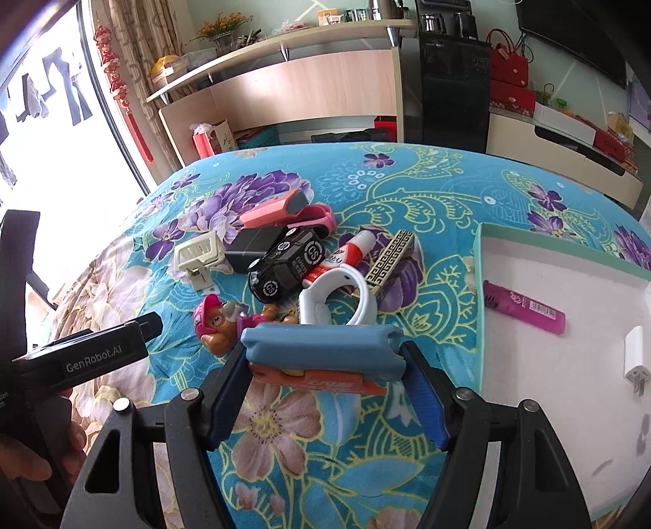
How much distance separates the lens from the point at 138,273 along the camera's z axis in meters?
0.258

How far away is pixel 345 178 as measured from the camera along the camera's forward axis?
0.294m

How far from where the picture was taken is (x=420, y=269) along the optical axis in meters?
0.198

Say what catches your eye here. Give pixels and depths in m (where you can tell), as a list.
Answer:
- flat blue-grey rectangular block [322, 346]: 0.092 m
- white charger [636, 362]
- glue stick [346, 254]: 0.195 m
- wristband [346, 297]: 0.193 m
- magenta lighter [525, 307]: 0.137 m
- orange packet [317, 379]: 0.095 m

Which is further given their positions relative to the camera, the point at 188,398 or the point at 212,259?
the point at 212,259

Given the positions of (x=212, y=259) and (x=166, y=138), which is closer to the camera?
(x=212, y=259)

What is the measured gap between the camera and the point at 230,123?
4.508 ft

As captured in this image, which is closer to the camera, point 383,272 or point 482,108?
point 383,272

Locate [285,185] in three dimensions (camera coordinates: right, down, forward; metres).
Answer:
(-0.051, -0.125, 0.313)

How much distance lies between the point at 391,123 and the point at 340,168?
1.148 meters

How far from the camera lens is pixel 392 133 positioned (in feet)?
3.823

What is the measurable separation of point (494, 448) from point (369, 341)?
115mm

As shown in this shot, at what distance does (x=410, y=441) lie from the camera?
0.377 ft

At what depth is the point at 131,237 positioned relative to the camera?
29.6 centimetres

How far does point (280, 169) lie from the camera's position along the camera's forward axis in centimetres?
34.9

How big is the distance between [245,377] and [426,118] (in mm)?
1257

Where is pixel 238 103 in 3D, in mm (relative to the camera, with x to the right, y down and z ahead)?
(-556, -1137, 1243)

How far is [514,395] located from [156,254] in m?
0.397
